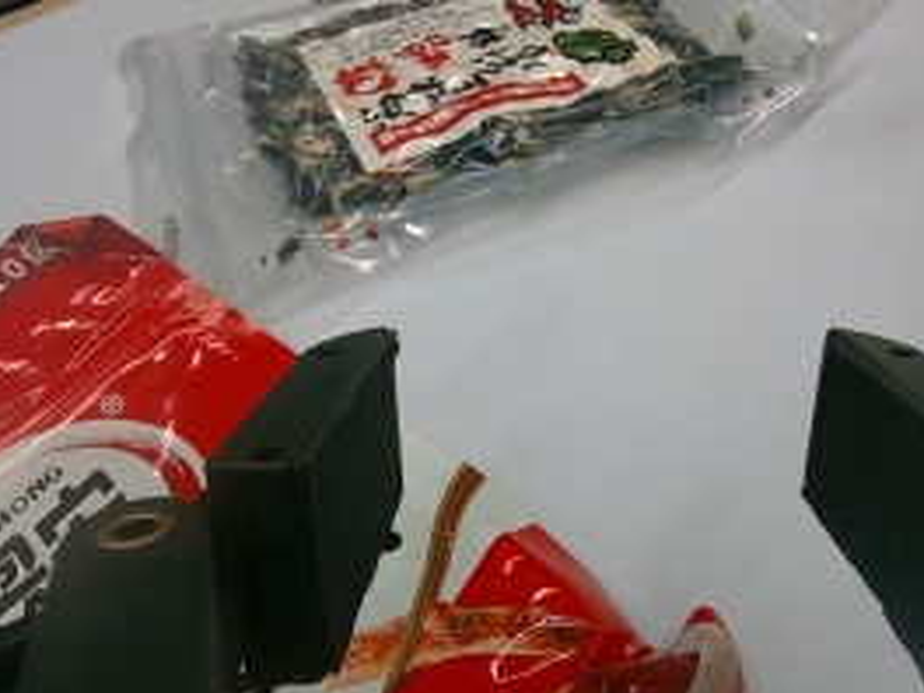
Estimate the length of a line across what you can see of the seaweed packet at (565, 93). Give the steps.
True size ≈ 28.6 cm
Opposite edges: (133, 180), (850, 37)
Apparent size = √((850 − 133)² + (180 − 37)²) = 731 px
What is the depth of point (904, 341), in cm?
21.0
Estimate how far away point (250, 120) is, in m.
0.273
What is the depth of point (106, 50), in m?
0.343
